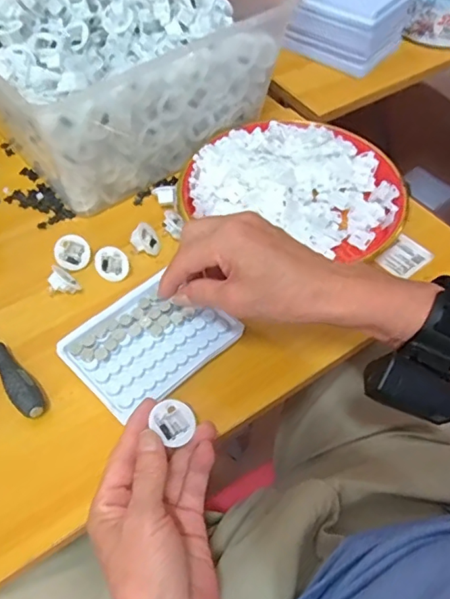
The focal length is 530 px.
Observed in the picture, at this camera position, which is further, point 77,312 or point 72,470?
point 77,312

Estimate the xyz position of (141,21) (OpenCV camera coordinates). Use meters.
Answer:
(-0.086, -0.281, 0.560)

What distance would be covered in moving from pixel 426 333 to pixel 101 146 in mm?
319

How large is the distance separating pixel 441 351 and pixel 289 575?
0.613ft

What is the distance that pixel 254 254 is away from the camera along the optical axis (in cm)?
36.7

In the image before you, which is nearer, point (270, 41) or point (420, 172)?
point (270, 41)

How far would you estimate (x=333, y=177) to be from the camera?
55.7 cm

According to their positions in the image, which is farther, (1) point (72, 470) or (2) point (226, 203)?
(2) point (226, 203)

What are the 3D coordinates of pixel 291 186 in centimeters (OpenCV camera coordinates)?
(6.6, -11.2, 54.6)

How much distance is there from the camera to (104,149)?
49.0 cm

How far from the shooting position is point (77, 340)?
42.8 centimetres

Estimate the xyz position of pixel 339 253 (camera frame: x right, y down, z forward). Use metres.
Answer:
(0.107, -0.042, 0.512)

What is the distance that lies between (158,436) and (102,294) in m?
0.179

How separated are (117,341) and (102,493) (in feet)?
0.447

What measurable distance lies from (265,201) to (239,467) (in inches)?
19.96

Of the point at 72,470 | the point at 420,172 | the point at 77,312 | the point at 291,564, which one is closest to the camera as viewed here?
the point at 291,564

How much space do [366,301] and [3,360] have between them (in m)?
0.285

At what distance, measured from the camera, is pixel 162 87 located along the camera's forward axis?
48.9 centimetres

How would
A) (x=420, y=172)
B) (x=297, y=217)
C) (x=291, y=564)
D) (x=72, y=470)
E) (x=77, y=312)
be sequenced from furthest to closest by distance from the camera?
(x=420, y=172) → (x=297, y=217) → (x=77, y=312) → (x=72, y=470) → (x=291, y=564)

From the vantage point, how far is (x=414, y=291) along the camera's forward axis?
371 mm

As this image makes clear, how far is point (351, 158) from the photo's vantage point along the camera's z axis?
0.568 meters

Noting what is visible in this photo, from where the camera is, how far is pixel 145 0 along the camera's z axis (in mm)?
567

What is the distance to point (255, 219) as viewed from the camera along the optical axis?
1.257ft
